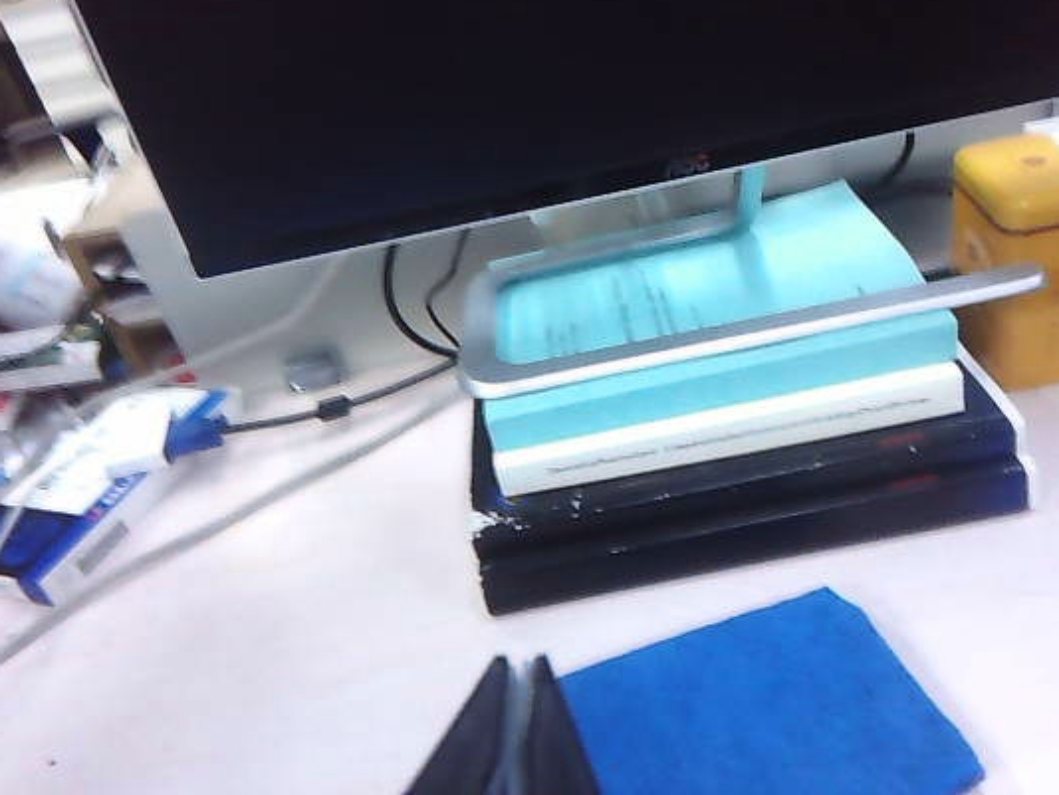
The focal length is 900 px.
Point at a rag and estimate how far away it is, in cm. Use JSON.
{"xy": [772, 708], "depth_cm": 39.3}
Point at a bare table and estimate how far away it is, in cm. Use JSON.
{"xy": [256, 635], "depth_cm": 50.2}
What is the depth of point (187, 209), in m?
0.46
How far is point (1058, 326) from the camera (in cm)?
54.0
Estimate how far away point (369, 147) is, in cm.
45.6
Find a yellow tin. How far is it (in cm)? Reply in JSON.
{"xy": [1030, 252], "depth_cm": 51.1}
